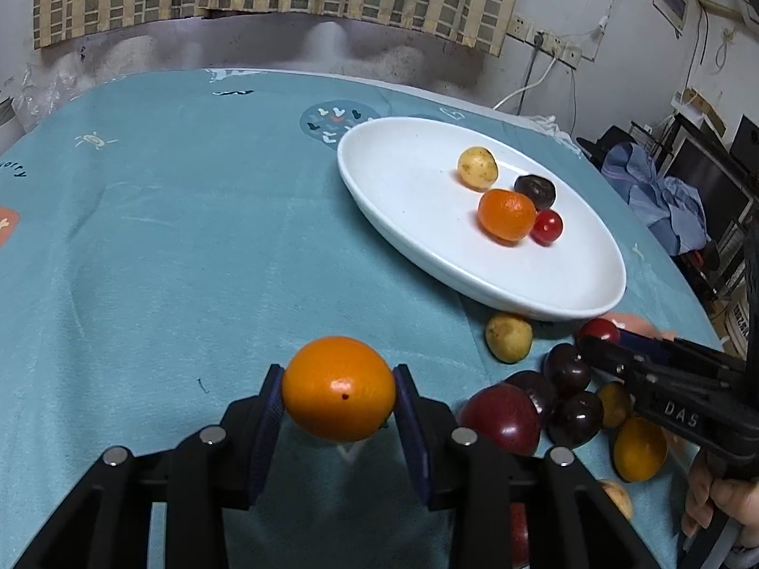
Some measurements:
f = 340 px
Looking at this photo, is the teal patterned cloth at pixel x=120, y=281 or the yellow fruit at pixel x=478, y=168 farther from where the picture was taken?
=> the yellow fruit
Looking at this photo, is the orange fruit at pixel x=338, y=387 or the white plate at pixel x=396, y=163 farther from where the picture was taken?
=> the white plate
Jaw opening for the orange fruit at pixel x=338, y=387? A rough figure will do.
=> 4 cm
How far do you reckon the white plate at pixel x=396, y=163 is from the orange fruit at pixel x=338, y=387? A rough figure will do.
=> 23 cm
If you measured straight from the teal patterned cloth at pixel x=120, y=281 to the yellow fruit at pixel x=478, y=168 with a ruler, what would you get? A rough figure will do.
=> 28 cm
